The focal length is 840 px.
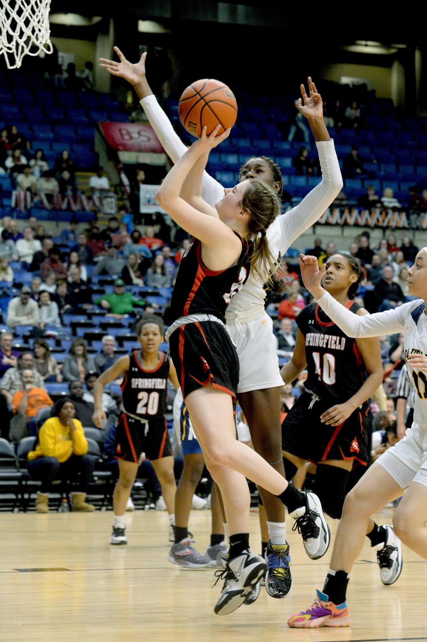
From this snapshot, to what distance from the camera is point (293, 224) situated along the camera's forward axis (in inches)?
177

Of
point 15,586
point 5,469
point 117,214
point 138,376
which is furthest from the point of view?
point 117,214

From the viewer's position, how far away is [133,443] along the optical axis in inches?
283

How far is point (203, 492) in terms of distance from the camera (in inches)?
432

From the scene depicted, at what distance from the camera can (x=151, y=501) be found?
35.4 ft

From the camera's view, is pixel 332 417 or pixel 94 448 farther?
pixel 94 448

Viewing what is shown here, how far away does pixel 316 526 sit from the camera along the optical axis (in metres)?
3.83

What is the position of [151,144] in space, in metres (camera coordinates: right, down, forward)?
(-1.52, -4.29, 20.44)

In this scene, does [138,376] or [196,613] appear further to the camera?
[138,376]

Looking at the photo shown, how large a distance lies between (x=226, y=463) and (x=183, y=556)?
226cm

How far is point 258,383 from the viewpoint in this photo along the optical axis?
13.7 ft

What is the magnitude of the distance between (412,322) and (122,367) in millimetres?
3773

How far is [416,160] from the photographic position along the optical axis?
23.5 meters

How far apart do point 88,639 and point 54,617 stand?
0.57m

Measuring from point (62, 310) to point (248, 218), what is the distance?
10.6 m

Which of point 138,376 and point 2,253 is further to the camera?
point 2,253

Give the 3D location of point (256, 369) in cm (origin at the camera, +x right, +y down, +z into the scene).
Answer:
(21, 24, 420)

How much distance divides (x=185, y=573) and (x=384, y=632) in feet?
6.74

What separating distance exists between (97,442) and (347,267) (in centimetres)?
632

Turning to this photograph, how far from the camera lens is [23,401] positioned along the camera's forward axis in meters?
10.5

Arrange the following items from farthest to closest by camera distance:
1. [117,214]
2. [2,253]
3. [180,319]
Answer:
[117,214] > [2,253] > [180,319]

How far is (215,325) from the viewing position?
3809 millimetres

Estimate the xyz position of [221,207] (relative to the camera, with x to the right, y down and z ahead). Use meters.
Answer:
(0.04, -0.53, 3.95)
